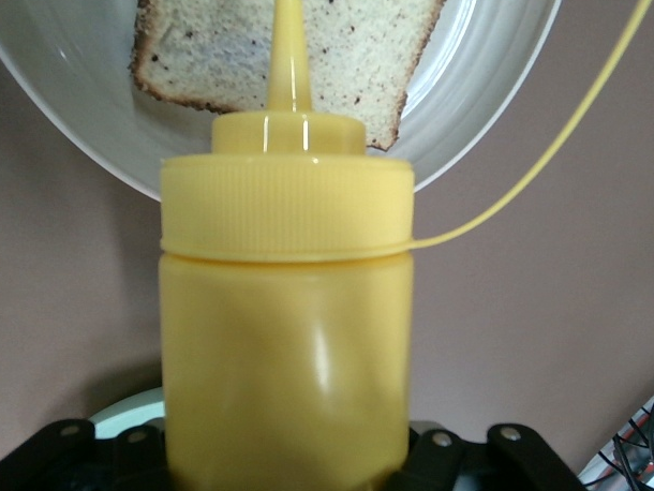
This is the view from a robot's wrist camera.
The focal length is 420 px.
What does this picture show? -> A black gripper holds a yellow squeeze bottle with its nozzle pointing towards a slice of bread on a pale plate, which rests on a plain greyish-brown surface.
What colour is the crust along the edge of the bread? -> Brown
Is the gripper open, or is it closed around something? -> Closed around a bottle
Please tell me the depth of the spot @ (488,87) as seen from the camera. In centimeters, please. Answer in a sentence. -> I'd say 17.9 cm.
